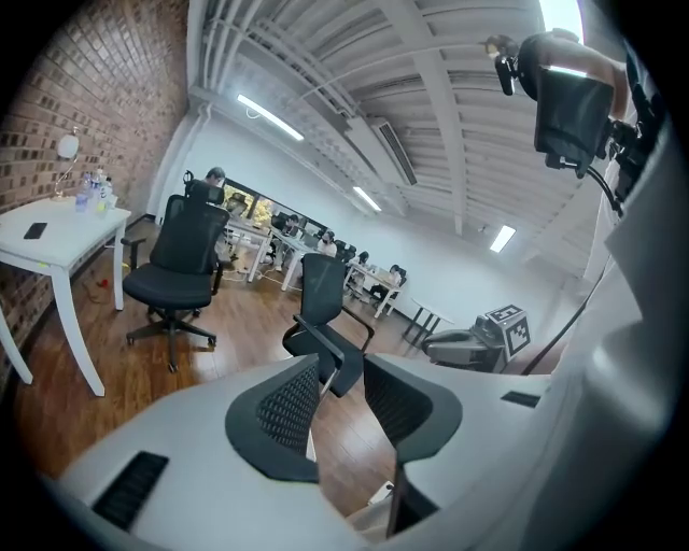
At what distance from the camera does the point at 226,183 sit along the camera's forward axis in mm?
2959

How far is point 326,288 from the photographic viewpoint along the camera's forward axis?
107.1cm

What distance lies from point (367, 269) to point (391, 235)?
1669 millimetres

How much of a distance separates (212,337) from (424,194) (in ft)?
14.851

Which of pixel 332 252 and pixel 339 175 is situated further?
pixel 339 175

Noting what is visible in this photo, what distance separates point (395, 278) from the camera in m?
3.753

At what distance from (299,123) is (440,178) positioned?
300.5 cm

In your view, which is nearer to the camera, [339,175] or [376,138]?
[376,138]

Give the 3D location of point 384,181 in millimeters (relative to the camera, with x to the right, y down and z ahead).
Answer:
(1019, -1935, 3226)

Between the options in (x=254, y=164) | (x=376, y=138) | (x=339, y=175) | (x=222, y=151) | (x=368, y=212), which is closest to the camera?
(x=376, y=138)

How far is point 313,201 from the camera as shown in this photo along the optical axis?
4.569 metres

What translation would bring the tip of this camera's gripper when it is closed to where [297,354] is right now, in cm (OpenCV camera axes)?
(-23.7, 42.9, 73.5)

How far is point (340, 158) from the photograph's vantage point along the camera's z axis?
3627 mm

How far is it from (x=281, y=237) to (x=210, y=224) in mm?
1720

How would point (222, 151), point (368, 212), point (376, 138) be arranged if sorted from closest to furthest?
1. point (376, 138)
2. point (222, 151)
3. point (368, 212)

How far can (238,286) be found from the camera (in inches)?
77.39

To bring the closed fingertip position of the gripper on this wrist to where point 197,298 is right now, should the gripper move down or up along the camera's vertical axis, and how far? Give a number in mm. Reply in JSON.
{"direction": "down", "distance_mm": 99}

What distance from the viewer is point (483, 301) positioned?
3050 mm

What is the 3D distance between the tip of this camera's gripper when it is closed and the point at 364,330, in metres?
2.655

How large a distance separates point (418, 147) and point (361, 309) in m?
3.244

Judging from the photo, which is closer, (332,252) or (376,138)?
(376,138)

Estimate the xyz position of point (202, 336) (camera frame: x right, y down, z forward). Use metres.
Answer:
(-1.073, 0.531, 1.016)

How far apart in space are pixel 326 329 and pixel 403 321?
3392 millimetres

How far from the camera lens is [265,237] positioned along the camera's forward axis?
83.55 inches

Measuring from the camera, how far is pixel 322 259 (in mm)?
1014

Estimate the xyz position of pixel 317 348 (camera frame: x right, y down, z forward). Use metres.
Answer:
(-0.133, 0.493, 0.955)

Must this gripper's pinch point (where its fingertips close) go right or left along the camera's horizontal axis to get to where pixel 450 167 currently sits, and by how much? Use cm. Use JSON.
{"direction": "right", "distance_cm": 153.2}
